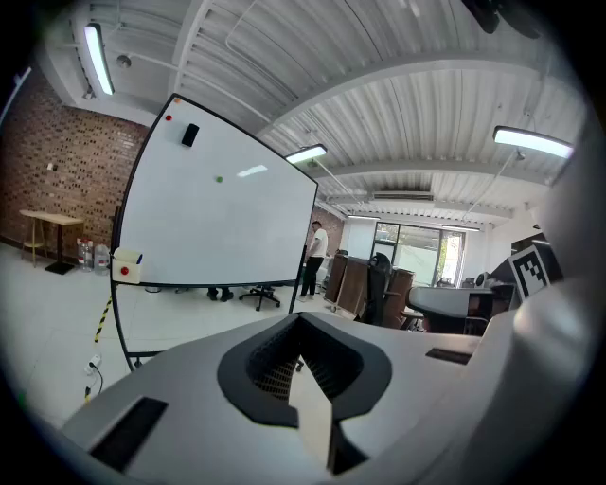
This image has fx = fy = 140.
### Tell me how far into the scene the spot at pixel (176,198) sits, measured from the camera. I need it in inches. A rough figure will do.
20

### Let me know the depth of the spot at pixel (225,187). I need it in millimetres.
687

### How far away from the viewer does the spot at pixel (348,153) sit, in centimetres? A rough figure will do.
243

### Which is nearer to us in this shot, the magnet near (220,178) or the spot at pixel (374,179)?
magnet near (220,178)

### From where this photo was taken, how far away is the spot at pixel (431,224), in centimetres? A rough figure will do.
400

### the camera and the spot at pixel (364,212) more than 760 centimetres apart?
Nope

